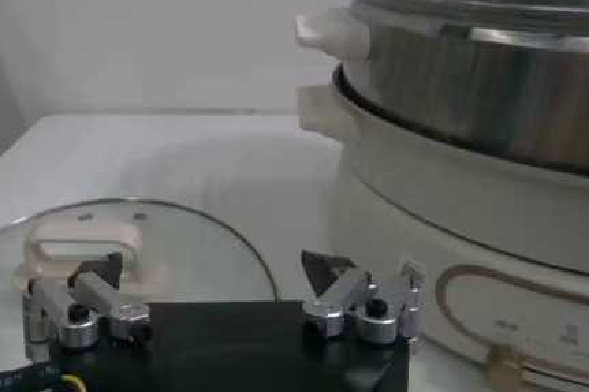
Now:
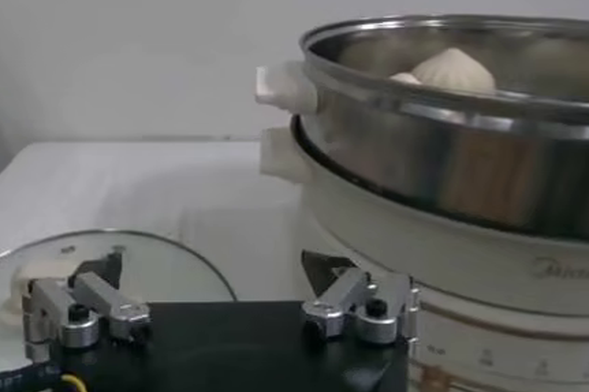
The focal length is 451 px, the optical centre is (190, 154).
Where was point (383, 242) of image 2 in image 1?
[444, 200]
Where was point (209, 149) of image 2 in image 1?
[233, 121]
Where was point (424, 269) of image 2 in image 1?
[494, 231]
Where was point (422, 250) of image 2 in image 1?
[495, 208]
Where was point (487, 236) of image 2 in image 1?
[581, 188]
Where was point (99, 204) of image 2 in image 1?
[117, 173]
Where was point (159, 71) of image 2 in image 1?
[181, 38]
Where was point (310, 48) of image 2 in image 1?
out of view
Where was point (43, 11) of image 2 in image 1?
out of view
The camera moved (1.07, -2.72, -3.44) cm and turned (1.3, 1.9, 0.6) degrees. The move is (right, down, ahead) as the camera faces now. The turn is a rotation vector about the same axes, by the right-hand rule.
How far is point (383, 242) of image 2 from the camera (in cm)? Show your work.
In image 1: (444, 200)
Lens distortion: small
With the camera's turn undone = (444, 200) rotated by (-1.3, -1.9, -0.6) degrees = (426, 207)
Parallax in x = 426 - 383 = 43 px
Pixels from centre = 426 - 190 = 236 px
Depth = (focal length * move right - pixels from centre * move ahead) / parallax = (451 * 1.07 - 236 * (-3.44)) / 43 = (482.57 - (-811.84)) / 43 = 1294.41 / 43 = 30.1 cm
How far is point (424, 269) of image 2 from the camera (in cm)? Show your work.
In image 1: (494, 231)
Lens distortion: small
With the camera's turn undone = (494, 231) rotated by (-1.3, -1.9, -0.6) degrees = (475, 237)
Parallax in x = 475 - 424 = 51 px
Pixels from centre = 475 - 190 = 285 px
Depth = (focal length * move right - pixels from centre * move ahead) / parallax = (451 * 1.07 - 285 * (-3.44)) / 51 = (482.57 - (-980.4)) / 51 = 1462.97 / 51 = 28.7 cm
